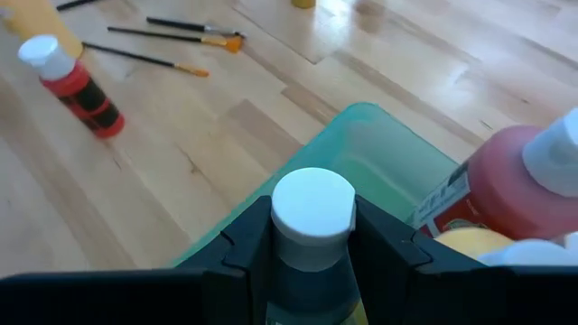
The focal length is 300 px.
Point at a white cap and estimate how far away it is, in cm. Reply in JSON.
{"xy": [312, 239], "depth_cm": 8.2}
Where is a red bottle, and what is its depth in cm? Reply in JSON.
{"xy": [506, 185], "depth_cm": 12.0}
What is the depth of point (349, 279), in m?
0.097
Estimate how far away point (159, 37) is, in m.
0.367
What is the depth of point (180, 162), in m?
0.281
